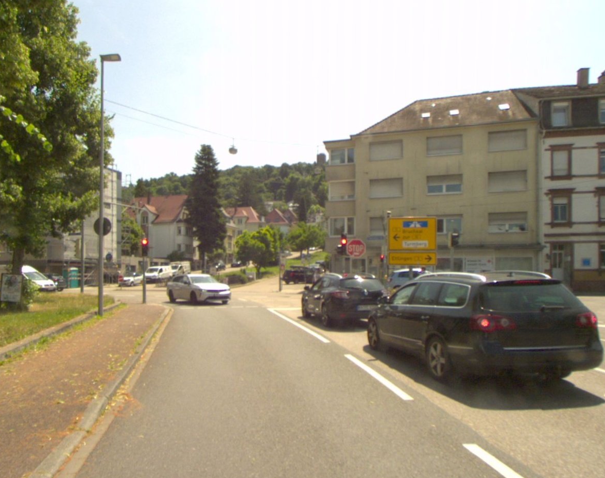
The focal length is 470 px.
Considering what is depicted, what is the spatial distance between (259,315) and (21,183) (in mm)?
9171

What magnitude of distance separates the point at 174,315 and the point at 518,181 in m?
28.7

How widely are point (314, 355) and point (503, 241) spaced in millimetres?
30382

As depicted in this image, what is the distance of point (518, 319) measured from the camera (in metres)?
5.82

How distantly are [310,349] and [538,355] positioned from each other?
16.0 feet

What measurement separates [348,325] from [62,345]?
26.7ft

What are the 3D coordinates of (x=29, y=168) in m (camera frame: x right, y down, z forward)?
(-8.63, -2.21, 13.87)

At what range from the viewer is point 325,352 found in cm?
958

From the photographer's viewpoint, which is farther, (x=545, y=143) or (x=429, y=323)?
(x=545, y=143)

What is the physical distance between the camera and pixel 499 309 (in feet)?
19.4

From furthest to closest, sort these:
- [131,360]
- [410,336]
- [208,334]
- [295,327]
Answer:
1. [295,327]
2. [208,334]
3. [131,360]
4. [410,336]

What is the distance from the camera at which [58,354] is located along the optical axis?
821 centimetres

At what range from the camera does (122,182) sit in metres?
57.9

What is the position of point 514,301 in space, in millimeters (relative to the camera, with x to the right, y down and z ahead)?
(2443, 764, 5897)

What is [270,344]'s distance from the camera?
34.4ft

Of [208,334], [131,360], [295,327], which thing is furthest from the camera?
[295,327]

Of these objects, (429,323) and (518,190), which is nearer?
(429,323)

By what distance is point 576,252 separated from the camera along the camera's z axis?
3555 cm

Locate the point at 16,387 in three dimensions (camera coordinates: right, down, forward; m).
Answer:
(-3.95, 2.02, 5.83)

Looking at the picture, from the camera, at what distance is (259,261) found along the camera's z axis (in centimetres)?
6282

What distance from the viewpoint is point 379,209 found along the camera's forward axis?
3808cm

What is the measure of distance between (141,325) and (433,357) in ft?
30.7

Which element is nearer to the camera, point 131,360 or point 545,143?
point 131,360
